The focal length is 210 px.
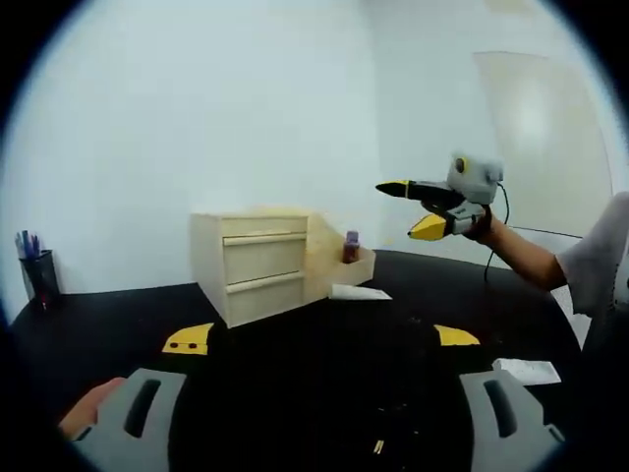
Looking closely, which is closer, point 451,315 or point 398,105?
point 451,315

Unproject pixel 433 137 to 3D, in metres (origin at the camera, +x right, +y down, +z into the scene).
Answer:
(0.467, -0.398, 0.674)

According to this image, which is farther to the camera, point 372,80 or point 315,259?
point 372,80

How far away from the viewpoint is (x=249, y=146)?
441mm

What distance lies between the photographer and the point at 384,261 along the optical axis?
0.662 metres

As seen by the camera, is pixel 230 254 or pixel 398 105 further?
pixel 398 105

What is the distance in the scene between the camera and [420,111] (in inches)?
27.22

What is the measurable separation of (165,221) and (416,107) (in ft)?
3.182

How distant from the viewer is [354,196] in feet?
2.439

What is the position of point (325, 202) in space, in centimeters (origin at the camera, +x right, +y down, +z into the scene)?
(2.4, -10.6, 64.5)

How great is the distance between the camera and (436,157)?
0.682 m

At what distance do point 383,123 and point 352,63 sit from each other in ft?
1.051

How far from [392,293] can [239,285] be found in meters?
0.290

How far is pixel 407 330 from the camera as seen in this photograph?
245 mm

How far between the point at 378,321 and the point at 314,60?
778 millimetres

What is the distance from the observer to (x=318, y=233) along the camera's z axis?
1.696ft

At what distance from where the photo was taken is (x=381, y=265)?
61.6 centimetres
